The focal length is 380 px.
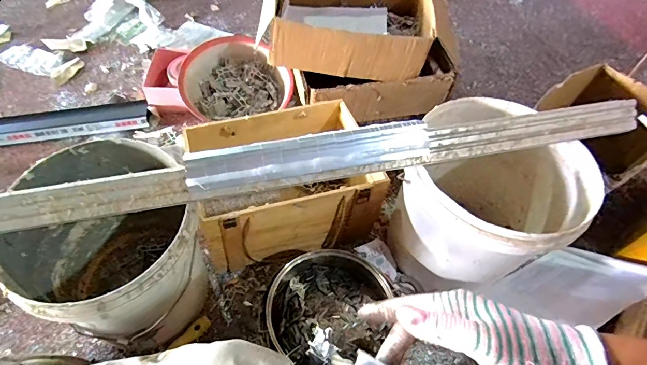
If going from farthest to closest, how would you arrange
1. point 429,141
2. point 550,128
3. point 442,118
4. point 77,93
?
point 77,93 > point 442,118 > point 550,128 > point 429,141

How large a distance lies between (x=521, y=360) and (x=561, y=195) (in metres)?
0.540

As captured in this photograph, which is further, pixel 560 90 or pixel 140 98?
pixel 140 98

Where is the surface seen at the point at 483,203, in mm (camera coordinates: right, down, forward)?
(366, 50, 932)

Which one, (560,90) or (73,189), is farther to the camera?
(560,90)

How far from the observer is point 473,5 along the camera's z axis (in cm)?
171.1

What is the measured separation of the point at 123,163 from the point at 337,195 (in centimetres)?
40.9

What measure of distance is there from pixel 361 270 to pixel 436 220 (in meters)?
0.217

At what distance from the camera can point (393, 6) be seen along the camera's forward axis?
109.1cm

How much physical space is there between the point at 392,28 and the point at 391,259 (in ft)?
2.106

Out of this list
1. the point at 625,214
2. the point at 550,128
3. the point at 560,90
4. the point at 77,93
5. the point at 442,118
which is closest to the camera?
the point at 550,128

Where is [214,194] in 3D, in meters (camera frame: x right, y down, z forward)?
(-0.164, 0.017, 0.548)

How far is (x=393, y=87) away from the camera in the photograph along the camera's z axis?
98.2 centimetres

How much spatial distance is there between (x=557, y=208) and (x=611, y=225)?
0.433 metres

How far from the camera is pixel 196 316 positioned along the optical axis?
2.467ft

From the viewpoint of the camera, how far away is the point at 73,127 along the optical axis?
102.8 cm

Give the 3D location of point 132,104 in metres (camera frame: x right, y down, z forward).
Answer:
(-0.581, -0.235, 1.098)

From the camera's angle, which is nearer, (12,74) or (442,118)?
(442,118)

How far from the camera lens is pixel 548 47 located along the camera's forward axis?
152.2 centimetres

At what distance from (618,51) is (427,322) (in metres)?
1.641

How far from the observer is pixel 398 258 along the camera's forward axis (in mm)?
867

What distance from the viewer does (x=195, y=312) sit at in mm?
739

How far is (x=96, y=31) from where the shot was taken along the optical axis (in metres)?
1.395
